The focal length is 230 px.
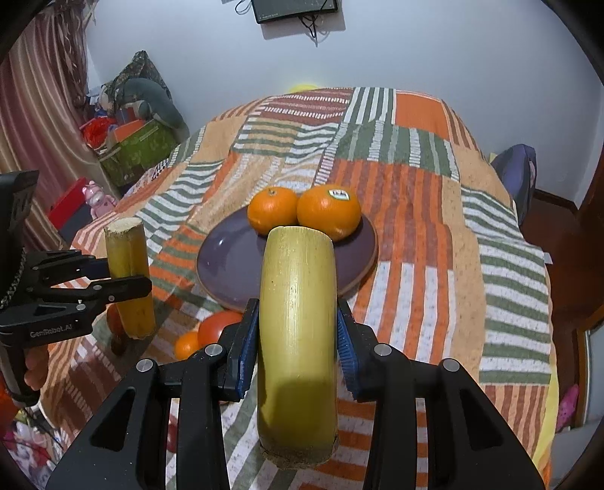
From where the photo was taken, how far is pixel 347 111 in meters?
0.411

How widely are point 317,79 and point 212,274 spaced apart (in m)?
1.178

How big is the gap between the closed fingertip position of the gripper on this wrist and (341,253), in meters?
0.119

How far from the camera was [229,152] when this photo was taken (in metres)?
0.417

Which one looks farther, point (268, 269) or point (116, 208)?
point (116, 208)

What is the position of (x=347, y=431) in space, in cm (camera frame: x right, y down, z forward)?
(3.7, 12.8, 12.4)

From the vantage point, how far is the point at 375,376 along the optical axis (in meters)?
0.067

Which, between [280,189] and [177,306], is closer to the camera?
[177,306]

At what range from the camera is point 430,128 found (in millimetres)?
347

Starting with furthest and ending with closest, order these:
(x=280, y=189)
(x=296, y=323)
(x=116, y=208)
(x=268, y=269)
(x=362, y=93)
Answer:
(x=362, y=93) > (x=116, y=208) > (x=280, y=189) > (x=268, y=269) > (x=296, y=323)

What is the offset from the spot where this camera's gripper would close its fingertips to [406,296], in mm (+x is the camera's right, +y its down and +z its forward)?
(95, 4, 53)

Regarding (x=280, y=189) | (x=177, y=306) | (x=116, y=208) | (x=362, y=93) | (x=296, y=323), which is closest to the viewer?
(x=296, y=323)

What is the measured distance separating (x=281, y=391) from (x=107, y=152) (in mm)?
1707

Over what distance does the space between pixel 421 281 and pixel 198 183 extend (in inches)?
16.10

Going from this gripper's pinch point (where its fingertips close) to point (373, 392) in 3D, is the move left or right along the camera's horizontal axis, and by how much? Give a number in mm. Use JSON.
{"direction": "right", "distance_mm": 24}

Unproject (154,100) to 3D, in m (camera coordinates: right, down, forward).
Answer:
(-0.903, -0.963, 1.069)

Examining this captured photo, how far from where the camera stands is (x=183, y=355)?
171 millimetres

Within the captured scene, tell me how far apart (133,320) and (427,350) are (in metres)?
0.246

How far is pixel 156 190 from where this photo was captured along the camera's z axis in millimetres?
423

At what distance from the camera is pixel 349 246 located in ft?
0.783

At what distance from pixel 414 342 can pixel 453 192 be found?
239mm

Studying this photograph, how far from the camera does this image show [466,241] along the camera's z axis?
201mm

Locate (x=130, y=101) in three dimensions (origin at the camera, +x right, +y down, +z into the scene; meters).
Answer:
(-1.078, -0.979, 1.009)

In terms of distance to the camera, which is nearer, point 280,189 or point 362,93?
point 280,189

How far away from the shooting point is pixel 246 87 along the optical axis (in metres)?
1.076

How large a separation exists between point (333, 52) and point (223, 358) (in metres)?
1.269

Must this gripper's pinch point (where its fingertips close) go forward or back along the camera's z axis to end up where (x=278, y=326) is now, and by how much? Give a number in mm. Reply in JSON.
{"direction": "back", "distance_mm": 36}
